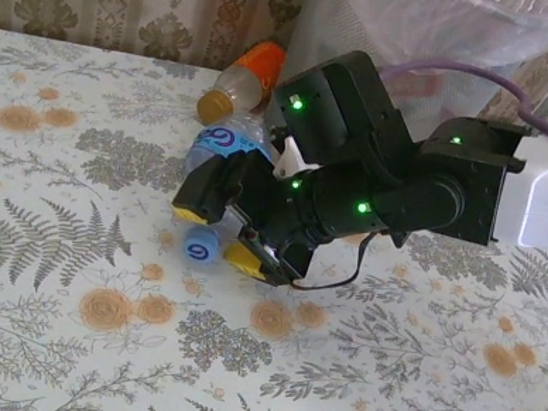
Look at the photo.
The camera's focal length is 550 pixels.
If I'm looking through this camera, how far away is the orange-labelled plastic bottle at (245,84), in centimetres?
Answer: Maybe 66.4 centimetres.
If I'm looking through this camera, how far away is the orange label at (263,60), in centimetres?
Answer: Maybe 68.6 centimetres.
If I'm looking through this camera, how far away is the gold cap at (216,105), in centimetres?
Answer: Maybe 63.6 centimetres.
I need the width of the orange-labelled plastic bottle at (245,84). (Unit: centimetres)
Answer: I'd estimate 5.9 centimetres.
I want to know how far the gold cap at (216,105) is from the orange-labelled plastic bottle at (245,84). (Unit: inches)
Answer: About 2.1 inches.
